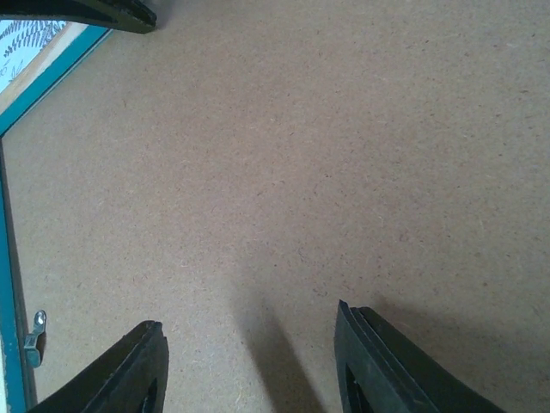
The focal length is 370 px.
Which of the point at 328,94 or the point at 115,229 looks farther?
the point at 115,229

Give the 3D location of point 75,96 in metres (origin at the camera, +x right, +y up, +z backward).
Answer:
(-0.102, 0.056, -0.181)

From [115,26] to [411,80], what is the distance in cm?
12.6

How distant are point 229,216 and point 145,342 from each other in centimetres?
5.8

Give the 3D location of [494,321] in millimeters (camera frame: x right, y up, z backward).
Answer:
(50, -27, -89)

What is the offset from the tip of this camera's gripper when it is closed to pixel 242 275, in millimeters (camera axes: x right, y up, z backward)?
(-5, 12, -24)

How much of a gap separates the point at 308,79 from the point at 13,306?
0.164 m

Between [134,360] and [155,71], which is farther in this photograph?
[155,71]

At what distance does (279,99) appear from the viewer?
12.7 cm

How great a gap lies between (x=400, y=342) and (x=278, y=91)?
89 mm

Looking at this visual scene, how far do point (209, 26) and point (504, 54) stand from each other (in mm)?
105

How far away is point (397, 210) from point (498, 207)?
0.023 meters

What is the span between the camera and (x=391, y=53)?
0.113 metres

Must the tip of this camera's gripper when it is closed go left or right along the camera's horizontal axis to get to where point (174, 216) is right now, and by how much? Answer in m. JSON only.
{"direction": "left", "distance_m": 0.032}

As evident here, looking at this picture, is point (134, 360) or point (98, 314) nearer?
point (134, 360)

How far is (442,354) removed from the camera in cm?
9.1

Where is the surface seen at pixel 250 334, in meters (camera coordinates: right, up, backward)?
(-0.008, -0.040, -0.114)

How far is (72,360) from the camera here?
14.0 centimetres

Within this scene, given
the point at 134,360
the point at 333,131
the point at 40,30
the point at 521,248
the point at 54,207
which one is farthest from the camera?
the point at 40,30

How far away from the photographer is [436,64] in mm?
107

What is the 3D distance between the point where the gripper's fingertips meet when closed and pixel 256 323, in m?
0.019

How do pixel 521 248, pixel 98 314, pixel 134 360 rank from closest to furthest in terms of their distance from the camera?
1. pixel 134 360
2. pixel 521 248
3. pixel 98 314

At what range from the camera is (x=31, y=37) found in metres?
0.232

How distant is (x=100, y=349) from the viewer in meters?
0.136

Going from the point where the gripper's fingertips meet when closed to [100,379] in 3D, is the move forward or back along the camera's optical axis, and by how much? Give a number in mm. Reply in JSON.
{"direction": "back", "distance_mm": 36}

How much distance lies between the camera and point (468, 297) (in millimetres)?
92

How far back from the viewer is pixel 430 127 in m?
0.104
